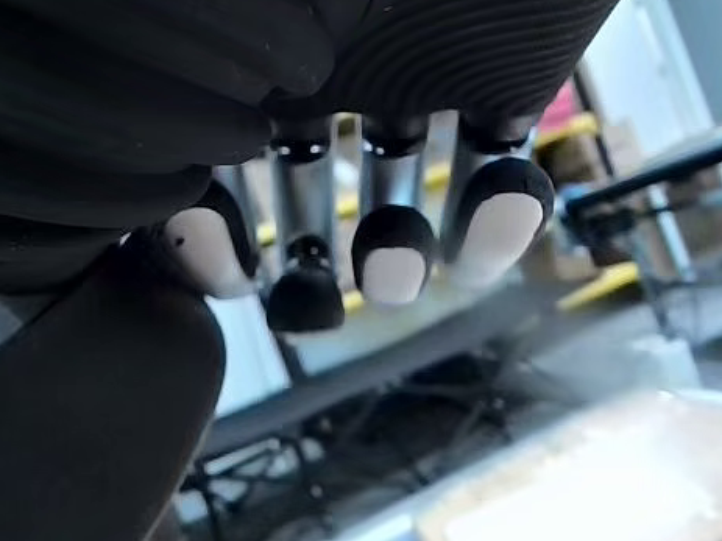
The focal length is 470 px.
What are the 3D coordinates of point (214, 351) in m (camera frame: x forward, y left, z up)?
(0.102, 0.033, -0.018)

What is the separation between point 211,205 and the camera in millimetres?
96

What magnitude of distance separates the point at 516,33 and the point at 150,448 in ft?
0.330

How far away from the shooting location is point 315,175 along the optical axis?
11.7 cm

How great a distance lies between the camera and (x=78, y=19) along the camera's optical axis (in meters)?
0.043

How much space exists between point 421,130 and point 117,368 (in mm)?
85

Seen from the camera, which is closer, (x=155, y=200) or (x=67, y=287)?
(x=155, y=200)

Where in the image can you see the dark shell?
(7, 448)

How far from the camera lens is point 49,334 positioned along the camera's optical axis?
3.41 inches

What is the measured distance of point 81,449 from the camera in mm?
91

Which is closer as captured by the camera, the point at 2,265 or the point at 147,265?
the point at 2,265

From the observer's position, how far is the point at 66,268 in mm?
83

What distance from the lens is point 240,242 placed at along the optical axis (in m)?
0.107

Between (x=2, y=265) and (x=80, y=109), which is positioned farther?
(x=2, y=265)

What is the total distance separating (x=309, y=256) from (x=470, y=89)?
6.7 cm

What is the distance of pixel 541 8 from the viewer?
7.1cm

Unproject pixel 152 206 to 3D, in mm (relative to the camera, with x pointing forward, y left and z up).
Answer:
(64, 29, 9)

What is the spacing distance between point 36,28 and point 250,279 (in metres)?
0.076
